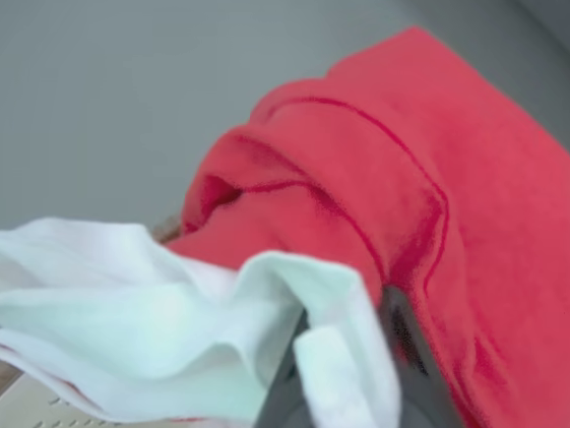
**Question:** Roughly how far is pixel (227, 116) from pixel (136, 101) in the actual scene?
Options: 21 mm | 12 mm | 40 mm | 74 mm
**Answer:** 74 mm

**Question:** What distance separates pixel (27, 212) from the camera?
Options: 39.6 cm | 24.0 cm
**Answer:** 39.6 cm

